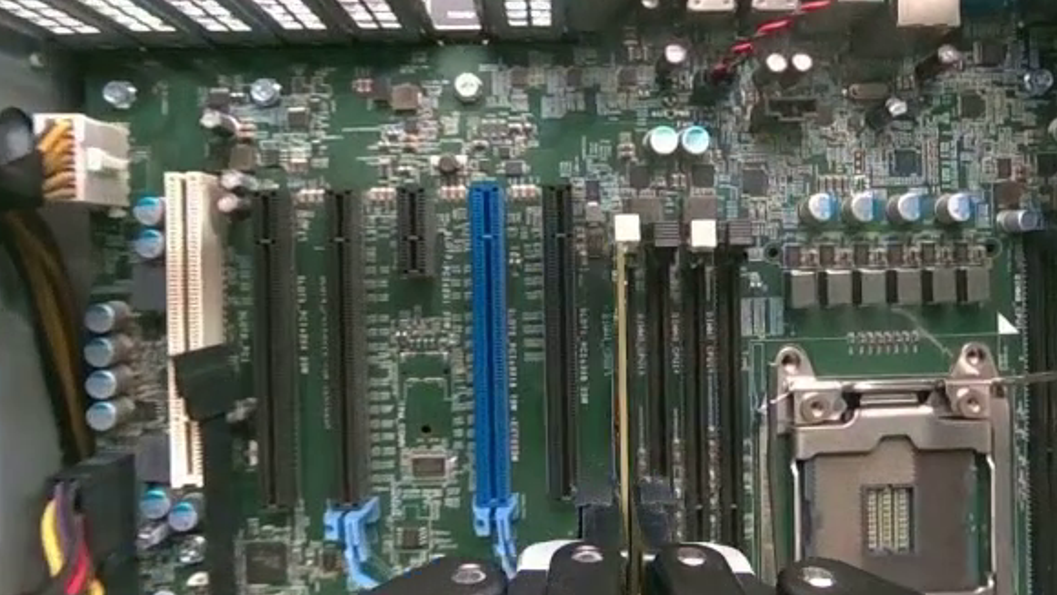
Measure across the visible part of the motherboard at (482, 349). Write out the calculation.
Actual size ≈ 27.0 cm
Edge pixels: (92, 364), (1024, 329)
Size in pixels = √((1024 − 92)² + (364 − 329)²) = 933 px
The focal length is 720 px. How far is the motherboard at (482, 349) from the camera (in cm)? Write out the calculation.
Distance = focal length × actual size / size in pixels = 720 × 27.0 / 933 = 20.8 cm
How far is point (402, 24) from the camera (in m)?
0.194
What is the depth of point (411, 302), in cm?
20.9
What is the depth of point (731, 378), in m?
0.208
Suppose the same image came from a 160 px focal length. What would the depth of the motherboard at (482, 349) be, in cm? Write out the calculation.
Distance = focal length × actual size / size in pixels = 160 × 27.0 / 933 = 4.6 cm
